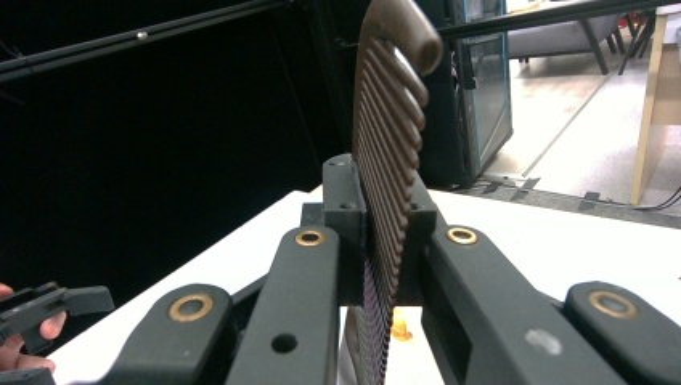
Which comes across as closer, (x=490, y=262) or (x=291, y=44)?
(x=490, y=262)

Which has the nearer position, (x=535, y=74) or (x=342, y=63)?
(x=342, y=63)

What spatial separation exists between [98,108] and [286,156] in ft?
2.161

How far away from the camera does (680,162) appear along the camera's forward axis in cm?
153.0

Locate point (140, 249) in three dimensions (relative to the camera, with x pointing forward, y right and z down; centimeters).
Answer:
(111.6, -64.1, 18.5)

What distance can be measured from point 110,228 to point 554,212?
114.7 centimetres

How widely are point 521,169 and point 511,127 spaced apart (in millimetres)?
343

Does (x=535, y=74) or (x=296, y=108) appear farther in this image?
(x=535, y=74)

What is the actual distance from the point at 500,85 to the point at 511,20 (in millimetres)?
969

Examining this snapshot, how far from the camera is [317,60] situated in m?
1.430

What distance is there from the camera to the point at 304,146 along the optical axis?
1485mm

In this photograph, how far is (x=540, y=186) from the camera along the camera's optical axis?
65.67 inches

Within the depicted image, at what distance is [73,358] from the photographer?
17.06 inches

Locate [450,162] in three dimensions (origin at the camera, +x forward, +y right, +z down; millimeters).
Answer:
(1621, 512, -136)

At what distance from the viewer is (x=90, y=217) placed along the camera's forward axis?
1.011m

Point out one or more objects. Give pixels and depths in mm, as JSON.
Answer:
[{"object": "brown ribbed comb", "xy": [389, 103], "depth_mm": 69}]

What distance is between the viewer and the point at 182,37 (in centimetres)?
106.8

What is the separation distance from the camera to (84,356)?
1.409 ft
